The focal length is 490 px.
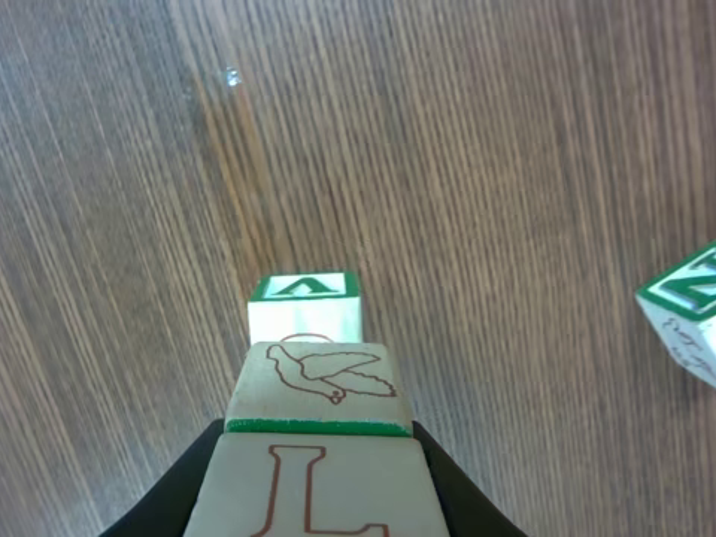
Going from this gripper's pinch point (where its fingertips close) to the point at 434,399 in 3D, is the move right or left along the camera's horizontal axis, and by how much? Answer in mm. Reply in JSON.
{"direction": "right", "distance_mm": 34}

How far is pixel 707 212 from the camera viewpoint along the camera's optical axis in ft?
0.51

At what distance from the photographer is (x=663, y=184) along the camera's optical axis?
0.15 metres

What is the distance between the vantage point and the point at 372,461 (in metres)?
0.07

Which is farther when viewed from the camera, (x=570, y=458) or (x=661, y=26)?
(x=570, y=458)

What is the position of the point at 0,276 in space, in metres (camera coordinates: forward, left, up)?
(0.147, 0.116, -0.003)

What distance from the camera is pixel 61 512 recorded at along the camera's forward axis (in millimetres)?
169

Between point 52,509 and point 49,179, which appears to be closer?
point 49,179

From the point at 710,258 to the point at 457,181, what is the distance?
3.09 inches

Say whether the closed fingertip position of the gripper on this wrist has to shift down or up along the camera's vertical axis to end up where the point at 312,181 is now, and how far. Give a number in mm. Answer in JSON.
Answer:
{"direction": "up", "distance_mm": 61}

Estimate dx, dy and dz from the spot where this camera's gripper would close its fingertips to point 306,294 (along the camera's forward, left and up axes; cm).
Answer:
(3.5, 0.6, 2.8)

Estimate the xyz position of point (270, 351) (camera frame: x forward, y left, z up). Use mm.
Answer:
(101, 19, -17)

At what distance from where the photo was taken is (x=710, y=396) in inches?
6.76

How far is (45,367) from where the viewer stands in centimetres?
15.5

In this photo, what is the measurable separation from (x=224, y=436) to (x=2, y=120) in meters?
0.13

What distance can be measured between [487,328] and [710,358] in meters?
0.06

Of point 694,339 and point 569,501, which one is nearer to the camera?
point 694,339

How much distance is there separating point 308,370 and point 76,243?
99 mm

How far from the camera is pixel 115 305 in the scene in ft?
0.50

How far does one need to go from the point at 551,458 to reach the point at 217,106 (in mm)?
161

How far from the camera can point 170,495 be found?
0.204 ft

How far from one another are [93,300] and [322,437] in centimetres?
11.0

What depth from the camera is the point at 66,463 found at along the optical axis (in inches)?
6.46

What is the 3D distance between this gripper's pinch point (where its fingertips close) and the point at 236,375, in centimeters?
7.3

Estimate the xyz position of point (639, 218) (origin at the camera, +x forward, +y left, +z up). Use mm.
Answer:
(155, -86, 15)
